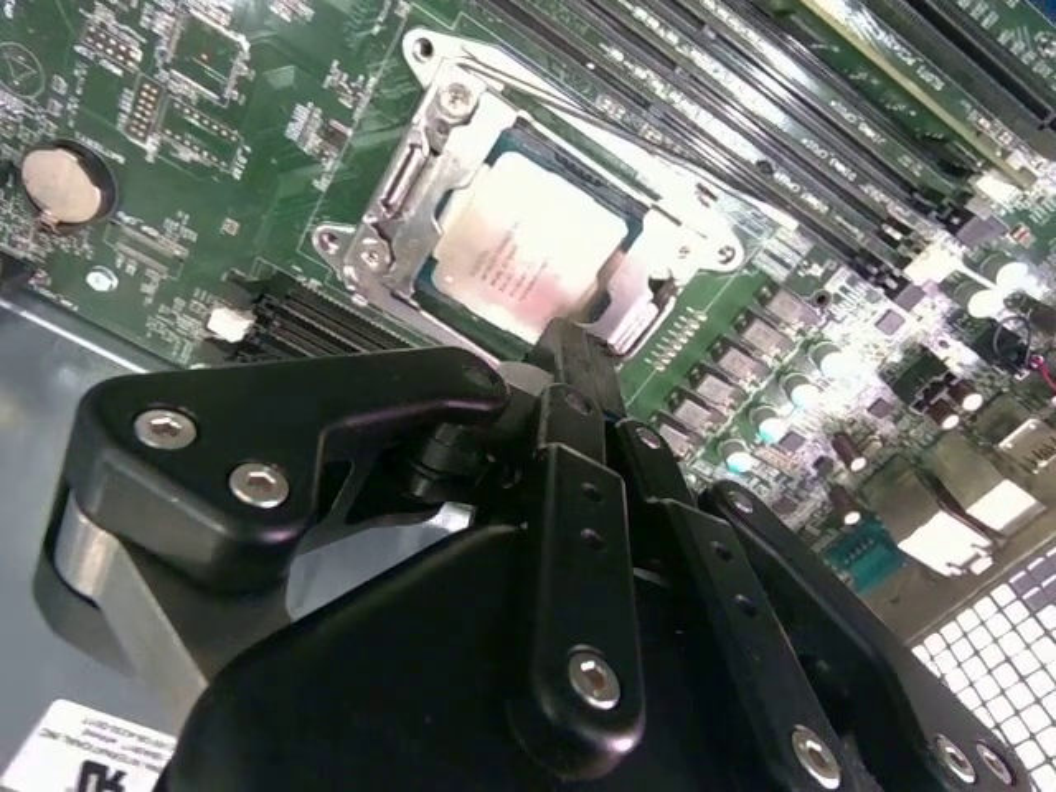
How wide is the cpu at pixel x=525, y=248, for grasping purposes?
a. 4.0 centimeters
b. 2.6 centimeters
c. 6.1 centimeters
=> a
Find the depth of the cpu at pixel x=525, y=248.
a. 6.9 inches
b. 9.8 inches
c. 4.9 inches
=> a
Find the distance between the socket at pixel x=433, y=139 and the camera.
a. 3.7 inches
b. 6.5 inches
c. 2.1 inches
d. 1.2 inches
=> b
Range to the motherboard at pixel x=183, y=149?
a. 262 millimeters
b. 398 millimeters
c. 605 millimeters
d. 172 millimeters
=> d
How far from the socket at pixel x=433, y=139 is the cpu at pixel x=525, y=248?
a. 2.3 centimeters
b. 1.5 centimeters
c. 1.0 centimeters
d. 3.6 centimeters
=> d
